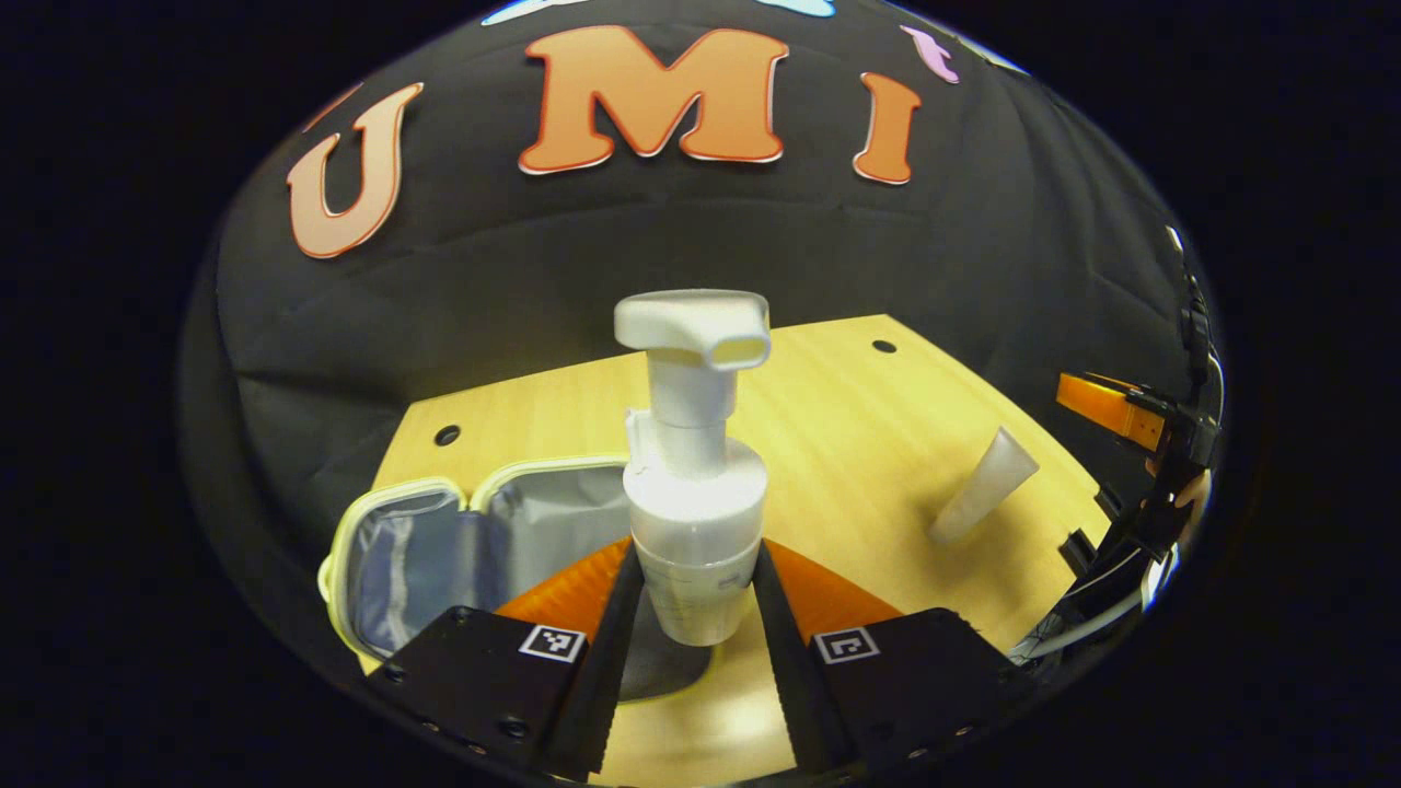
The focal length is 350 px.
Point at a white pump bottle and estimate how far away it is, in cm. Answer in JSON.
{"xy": [691, 482], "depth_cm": 9.7}
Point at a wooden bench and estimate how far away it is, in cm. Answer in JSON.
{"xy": [854, 438], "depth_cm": 46.4}
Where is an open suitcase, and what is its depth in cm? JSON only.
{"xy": [438, 543], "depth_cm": 29.2}
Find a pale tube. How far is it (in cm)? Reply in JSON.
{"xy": [983, 487], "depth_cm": 25.4}
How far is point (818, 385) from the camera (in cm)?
56.8
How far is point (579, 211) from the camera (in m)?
0.408
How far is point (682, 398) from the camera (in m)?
0.084
